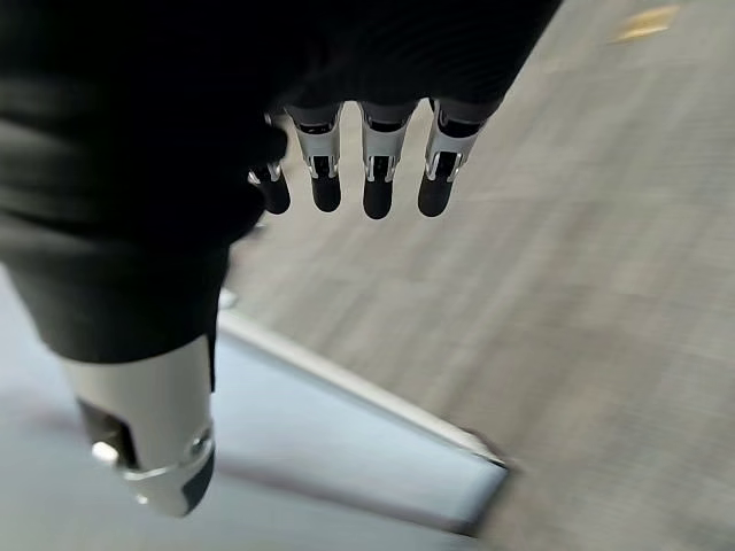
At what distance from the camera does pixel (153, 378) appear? 6.2 cm
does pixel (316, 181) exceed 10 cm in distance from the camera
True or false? true
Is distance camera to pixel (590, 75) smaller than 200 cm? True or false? true
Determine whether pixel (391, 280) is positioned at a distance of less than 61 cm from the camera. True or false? false
